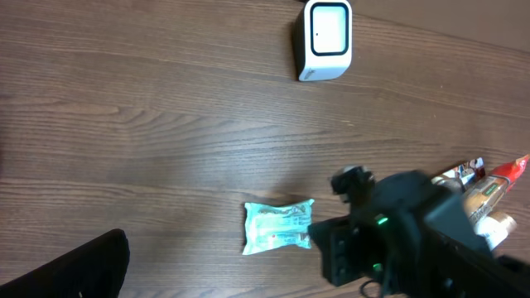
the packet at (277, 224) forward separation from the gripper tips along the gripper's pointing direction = 278 millimeters
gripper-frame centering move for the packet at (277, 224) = Right: 17 millimeters; down: 238 millimeters
